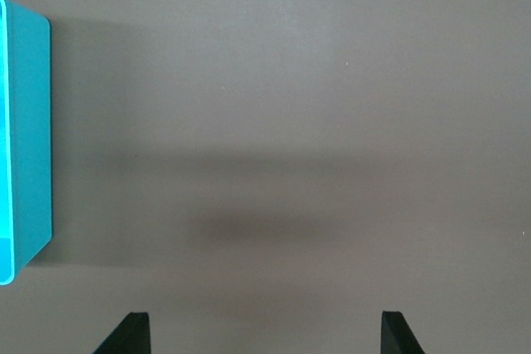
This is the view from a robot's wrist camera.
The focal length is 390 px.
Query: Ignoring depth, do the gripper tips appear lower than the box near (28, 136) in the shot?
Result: Yes.
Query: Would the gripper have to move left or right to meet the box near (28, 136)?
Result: Confirmed: left.
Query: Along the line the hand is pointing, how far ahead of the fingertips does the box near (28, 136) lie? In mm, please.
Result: That'd be 297 millimeters.
